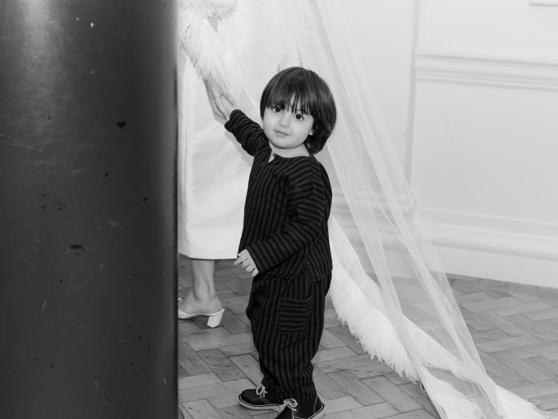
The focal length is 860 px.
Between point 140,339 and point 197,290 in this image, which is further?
point 197,290

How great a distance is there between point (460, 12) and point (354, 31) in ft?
1.29

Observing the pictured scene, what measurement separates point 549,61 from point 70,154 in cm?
214

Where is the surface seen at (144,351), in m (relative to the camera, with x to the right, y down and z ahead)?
(-0.22, 0.23, 1.39)

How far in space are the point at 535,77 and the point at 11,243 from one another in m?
2.22

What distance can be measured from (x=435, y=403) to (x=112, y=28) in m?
1.29

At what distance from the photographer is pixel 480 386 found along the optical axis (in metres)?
2.05

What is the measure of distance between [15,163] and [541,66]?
2.21 m

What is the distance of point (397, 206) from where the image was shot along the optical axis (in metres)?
2.07

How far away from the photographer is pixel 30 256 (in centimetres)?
122

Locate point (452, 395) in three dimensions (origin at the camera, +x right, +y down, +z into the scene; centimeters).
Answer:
(42, 45, 209)

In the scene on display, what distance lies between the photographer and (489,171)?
312cm

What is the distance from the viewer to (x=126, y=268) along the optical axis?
1311mm

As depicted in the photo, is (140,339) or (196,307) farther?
(196,307)

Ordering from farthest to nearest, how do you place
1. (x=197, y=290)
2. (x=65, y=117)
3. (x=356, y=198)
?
(x=197, y=290)
(x=356, y=198)
(x=65, y=117)

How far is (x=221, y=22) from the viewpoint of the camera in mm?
2351

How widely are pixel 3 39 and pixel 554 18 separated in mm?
2231

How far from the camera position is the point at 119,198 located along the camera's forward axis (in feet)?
4.18

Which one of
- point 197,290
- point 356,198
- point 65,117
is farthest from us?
point 197,290

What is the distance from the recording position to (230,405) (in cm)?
214

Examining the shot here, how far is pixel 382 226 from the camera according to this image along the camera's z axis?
85.7 inches

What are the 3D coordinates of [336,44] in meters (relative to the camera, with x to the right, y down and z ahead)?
(0.14, -0.39, 2.03)

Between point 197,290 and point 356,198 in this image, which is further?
point 197,290
